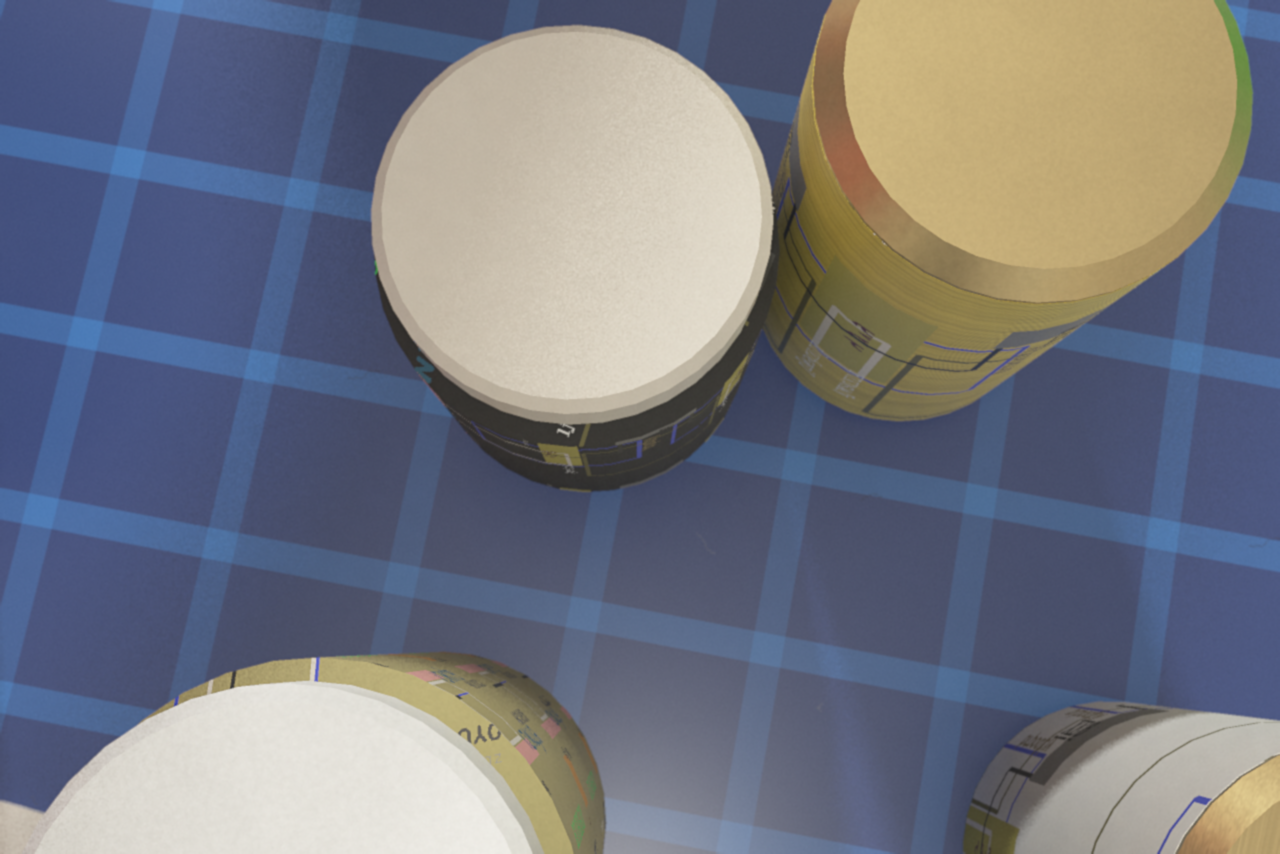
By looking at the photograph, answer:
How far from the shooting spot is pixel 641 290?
0.228m

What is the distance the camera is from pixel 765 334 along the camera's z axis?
12.80 inches

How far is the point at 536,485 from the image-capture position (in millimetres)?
324

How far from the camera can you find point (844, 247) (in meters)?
0.228

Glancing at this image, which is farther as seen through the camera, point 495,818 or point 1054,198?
point 1054,198

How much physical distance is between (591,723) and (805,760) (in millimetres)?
48

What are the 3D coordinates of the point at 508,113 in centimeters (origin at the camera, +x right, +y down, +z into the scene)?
(-2.1, -5.1, 23.2)

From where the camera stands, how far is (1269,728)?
22.2 centimetres

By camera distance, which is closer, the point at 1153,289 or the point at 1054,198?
the point at 1054,198

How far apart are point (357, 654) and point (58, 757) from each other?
0.226 ft

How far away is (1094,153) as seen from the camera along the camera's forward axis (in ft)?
0.685

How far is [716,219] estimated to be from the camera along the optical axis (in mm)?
230

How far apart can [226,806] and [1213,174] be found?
0.160 meters

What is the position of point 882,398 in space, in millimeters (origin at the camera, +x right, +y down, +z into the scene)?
(51, -6, 298)

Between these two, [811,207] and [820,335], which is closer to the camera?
[811,207]

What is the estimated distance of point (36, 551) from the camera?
12.66 inches

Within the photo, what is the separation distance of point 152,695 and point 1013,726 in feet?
0.626
